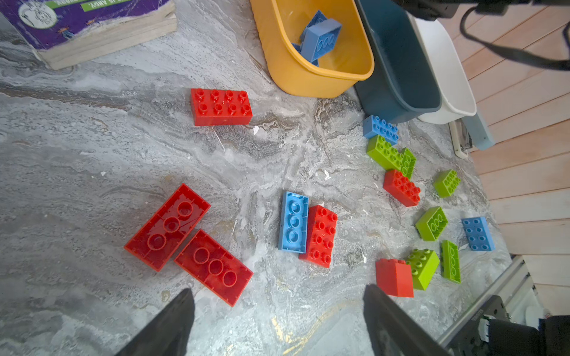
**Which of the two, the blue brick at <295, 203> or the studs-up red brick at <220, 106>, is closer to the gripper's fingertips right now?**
the blue brick

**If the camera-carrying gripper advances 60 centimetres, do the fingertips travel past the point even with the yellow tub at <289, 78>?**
yes

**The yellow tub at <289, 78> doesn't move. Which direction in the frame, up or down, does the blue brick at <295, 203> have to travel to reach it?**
up

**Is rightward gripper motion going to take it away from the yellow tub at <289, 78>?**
no

